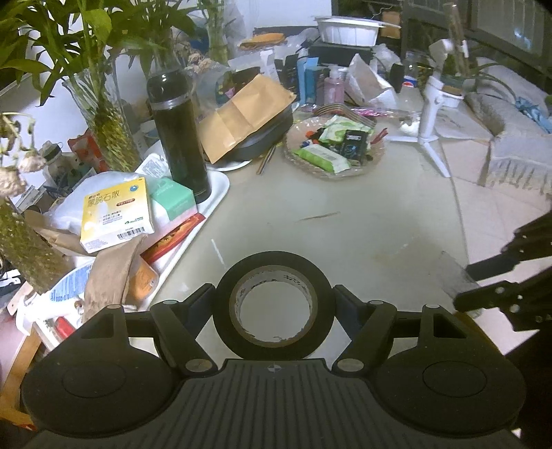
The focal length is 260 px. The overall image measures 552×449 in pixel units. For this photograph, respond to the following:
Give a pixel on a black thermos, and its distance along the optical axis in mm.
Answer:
(179, 135), 362 mm

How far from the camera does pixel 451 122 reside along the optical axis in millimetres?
1052

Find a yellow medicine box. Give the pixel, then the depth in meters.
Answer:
(115, 214), 0.311 meters

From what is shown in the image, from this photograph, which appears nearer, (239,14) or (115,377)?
(115,377)

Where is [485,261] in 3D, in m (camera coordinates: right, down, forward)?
(0.192, 0.028, 0.172)

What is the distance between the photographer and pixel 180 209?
0.389 metres

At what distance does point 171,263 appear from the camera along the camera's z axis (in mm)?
349

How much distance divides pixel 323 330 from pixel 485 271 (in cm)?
17.2

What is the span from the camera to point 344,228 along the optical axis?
397 mm

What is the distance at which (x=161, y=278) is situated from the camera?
33.1 centimetres

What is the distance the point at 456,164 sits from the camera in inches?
41.65

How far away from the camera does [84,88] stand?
28.2 cm

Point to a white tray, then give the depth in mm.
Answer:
[217,193], 464 mm

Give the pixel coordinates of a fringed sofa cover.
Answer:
[518, 162]

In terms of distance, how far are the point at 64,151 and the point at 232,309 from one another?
82.8cm

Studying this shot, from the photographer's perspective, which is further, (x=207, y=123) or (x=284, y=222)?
(x=207, y=123)

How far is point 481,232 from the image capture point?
39.9 centimetres

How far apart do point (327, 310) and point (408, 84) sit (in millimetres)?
1255

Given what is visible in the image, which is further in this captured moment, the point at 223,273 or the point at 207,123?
the point at 207,123

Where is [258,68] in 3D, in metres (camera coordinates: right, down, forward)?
(-0.040, -0.433, 0.592)

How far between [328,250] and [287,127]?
32.7 centimetres
